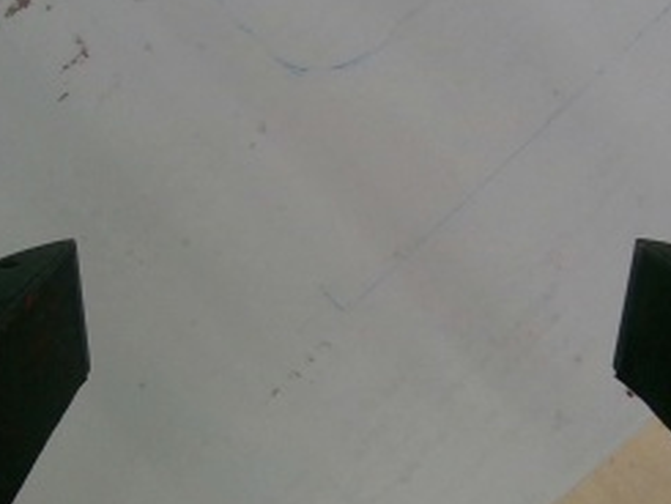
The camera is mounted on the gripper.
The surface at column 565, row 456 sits 25.2 cm from the camera.
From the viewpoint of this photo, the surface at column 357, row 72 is 24.2 cm away.
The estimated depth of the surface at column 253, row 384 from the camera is 24.6 cm.
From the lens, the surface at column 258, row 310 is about 24.5 cm away.
